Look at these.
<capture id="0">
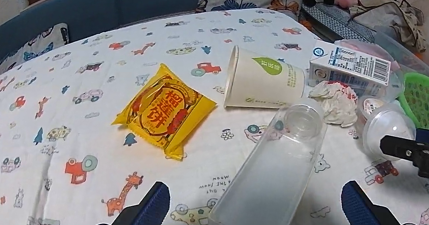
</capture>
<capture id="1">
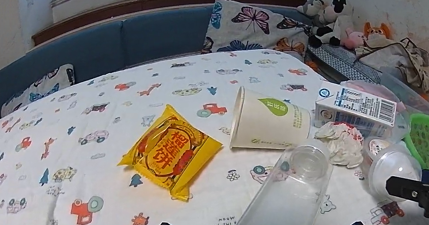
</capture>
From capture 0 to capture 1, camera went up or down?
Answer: up
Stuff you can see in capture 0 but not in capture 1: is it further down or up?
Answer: down
